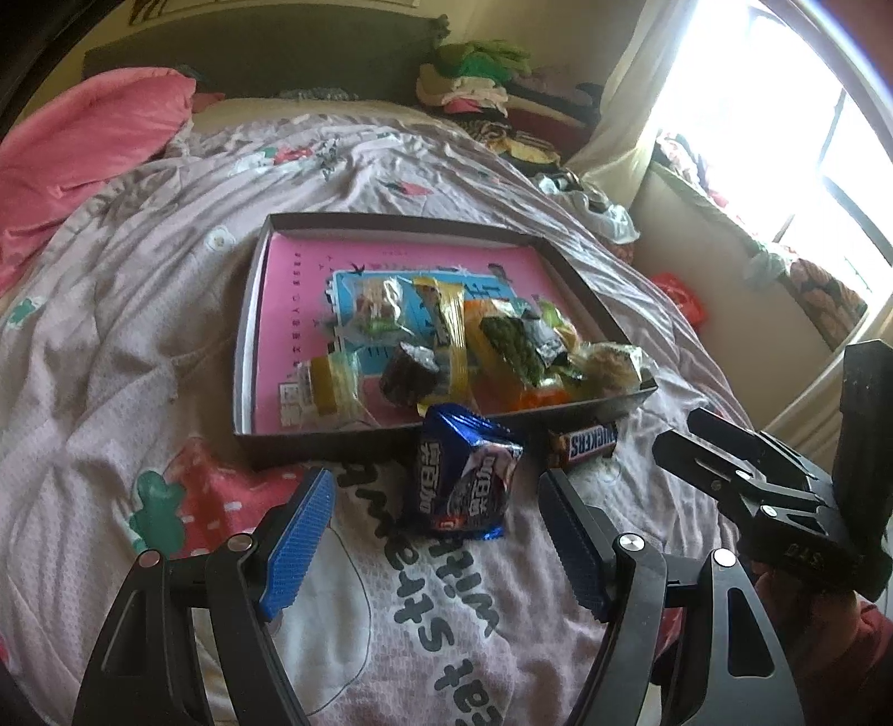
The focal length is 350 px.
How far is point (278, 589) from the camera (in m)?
0.065
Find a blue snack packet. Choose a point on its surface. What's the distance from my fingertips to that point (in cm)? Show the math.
Where the fingertips would meet: pixel (439, 472), depth ≈ 13.1 cm
Blue snack packet: pixel (466, 459), depth ≈ 15.4 cm
Forward = object depth − fingertip depth = 15.4 − 13.1 = 2.3 cm
Right of the fingertips ≈ 1.2 cm
Down from the fingertips ≈ 0.0 cm
Distance = √(forward² + right² + down²) = √(2.3² + 1.2² + 0.0²) = 2.6 cm
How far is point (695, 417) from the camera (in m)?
0.189
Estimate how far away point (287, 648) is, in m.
0.107
